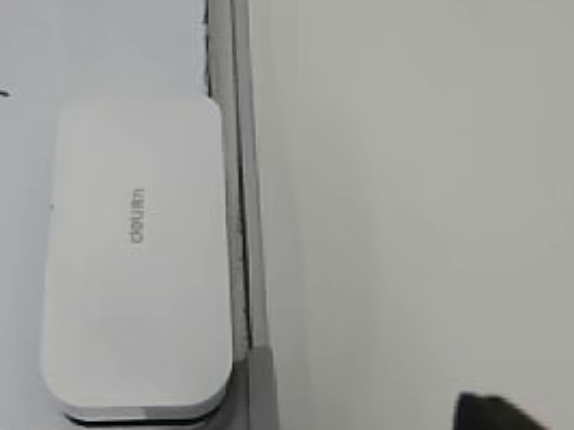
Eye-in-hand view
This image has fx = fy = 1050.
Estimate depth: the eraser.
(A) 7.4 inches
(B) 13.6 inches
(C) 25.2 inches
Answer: B
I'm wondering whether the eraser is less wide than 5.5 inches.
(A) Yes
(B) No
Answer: A
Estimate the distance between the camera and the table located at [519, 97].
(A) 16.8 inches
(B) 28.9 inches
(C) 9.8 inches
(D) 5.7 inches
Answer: A
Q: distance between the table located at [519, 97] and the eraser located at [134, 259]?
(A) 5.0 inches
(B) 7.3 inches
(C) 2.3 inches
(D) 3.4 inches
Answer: B
